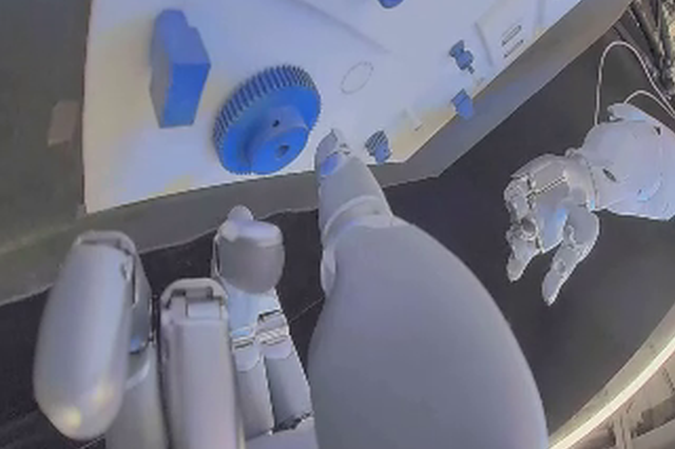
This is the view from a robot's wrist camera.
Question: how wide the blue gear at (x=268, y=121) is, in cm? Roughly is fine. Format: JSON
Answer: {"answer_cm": 6}

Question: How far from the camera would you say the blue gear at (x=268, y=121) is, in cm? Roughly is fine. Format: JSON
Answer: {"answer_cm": 13}

